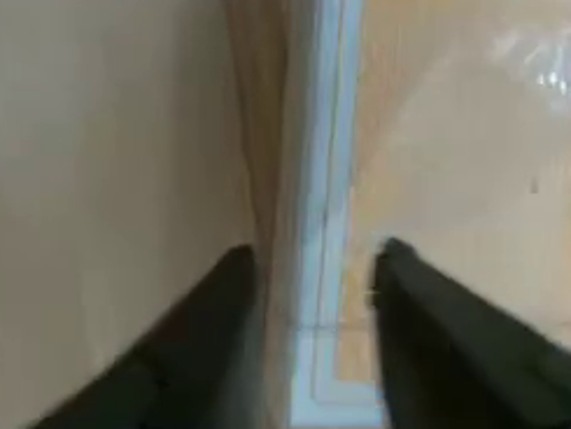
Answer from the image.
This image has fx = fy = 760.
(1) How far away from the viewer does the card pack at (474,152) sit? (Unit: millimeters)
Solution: 143 mm
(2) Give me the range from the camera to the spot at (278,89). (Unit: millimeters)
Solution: 151 mm
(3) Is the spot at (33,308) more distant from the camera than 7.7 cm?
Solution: yes
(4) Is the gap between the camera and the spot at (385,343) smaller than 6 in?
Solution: yes
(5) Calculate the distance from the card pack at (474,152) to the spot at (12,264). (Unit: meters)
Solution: 0.089 m
